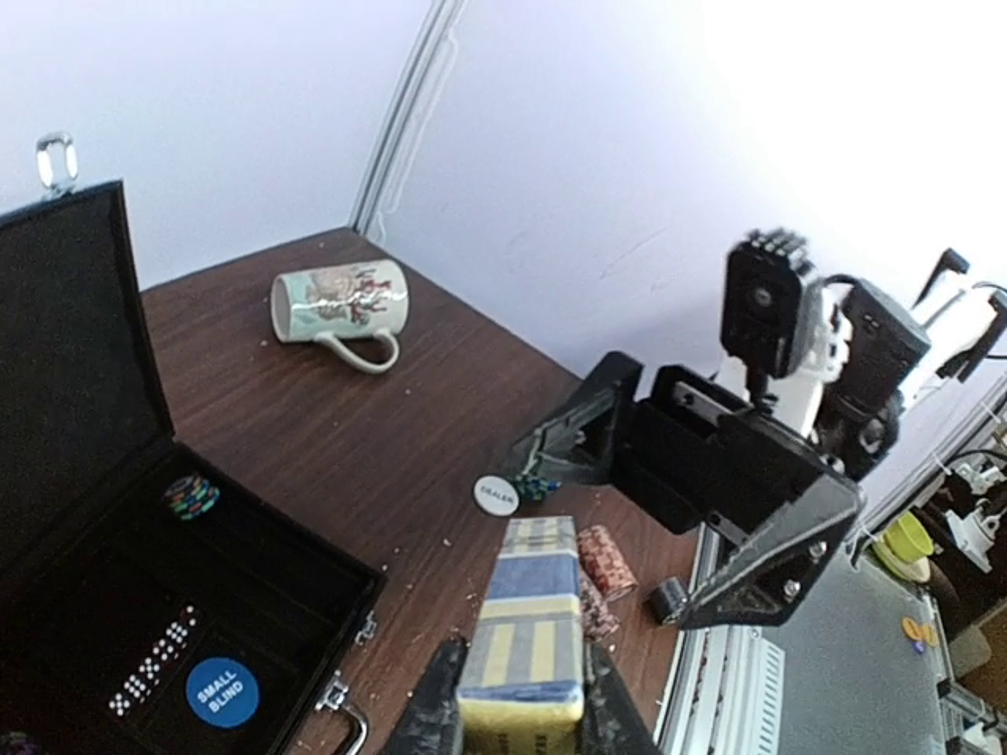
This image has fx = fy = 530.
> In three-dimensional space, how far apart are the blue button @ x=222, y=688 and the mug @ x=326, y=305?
Estimated: 388 mm.
